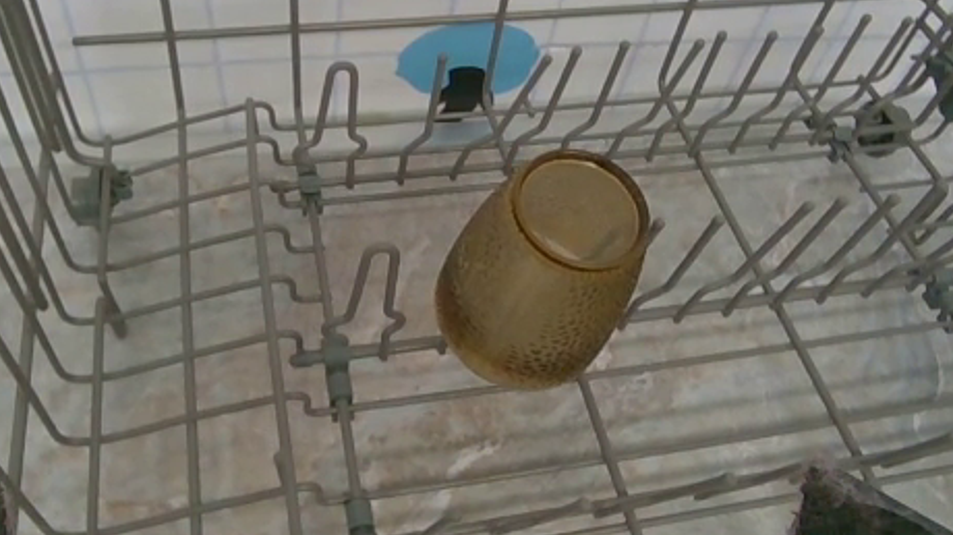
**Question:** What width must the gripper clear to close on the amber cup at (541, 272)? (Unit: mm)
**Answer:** Something like 64 mm.

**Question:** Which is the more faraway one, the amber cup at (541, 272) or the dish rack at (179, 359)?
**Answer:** The dish rack is the more distant one.

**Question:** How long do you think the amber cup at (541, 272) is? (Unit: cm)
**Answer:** 9.4 cm end to end.

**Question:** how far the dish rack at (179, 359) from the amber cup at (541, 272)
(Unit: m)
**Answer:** ~0.198 m

